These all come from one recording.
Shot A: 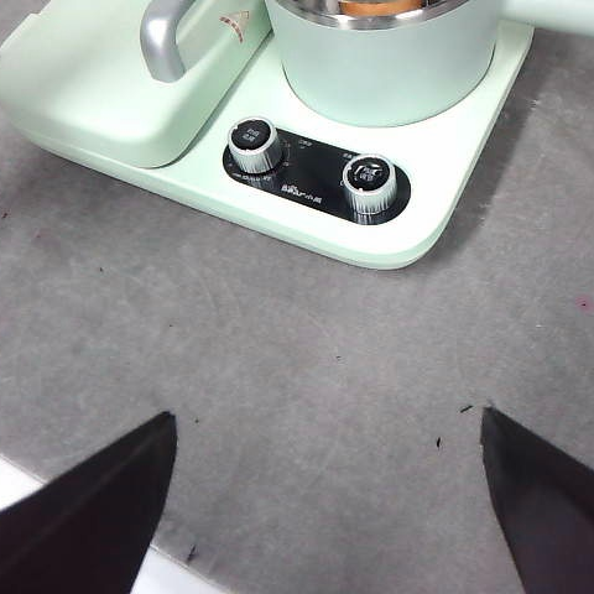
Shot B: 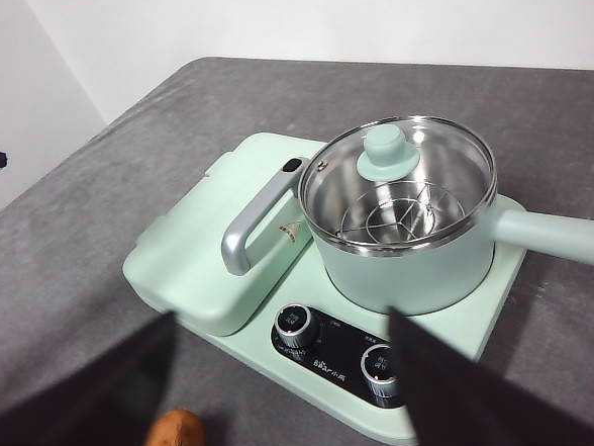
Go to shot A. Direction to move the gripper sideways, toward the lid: left.
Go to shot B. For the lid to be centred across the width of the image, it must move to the left.
